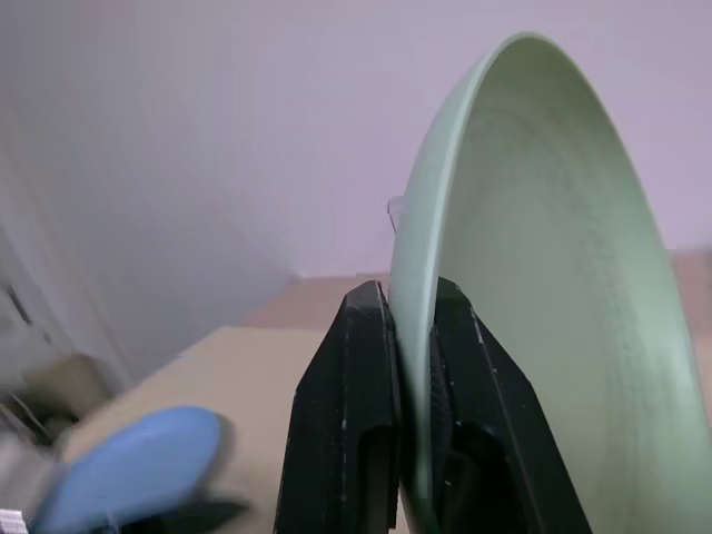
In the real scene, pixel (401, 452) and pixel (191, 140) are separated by 92.3 cm, point to point.
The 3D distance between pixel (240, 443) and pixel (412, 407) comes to 45.4 cm.
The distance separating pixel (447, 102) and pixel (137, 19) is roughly 95.0 cm.
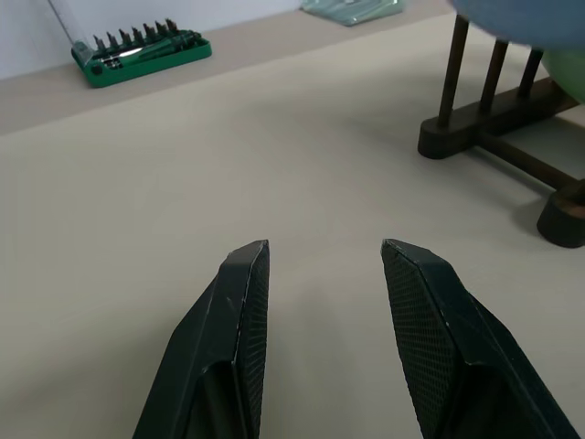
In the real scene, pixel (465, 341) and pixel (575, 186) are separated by 16.3 cm, point to point.
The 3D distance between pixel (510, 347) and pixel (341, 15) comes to 55.3 cm.
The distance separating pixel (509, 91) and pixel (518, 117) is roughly 2.7 cm.
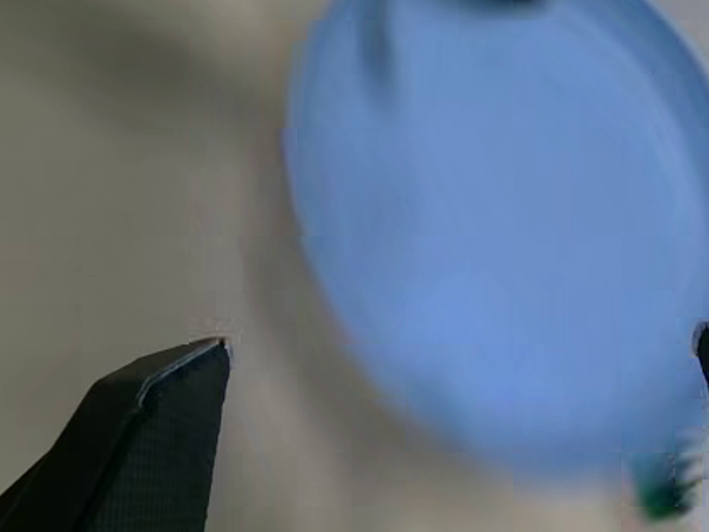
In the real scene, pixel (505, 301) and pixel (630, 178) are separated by 8.1 cm, point to point.
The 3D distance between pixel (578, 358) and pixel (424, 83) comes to 10.9 cm.
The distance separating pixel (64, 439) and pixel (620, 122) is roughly 24.7 cm.
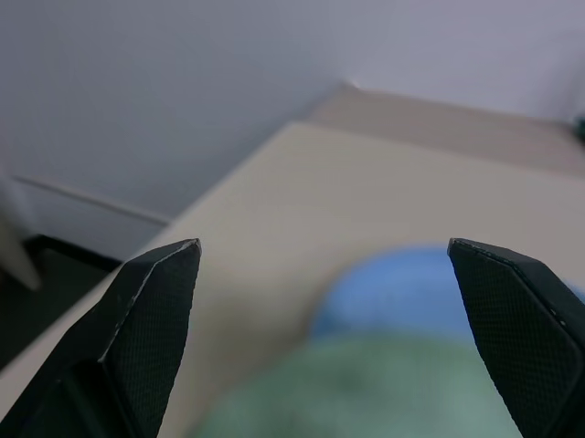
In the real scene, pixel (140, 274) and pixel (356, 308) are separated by 16.0 cm, point to point.
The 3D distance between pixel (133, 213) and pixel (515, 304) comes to 99.4 cm.
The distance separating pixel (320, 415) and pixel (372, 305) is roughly 9.6 cm.
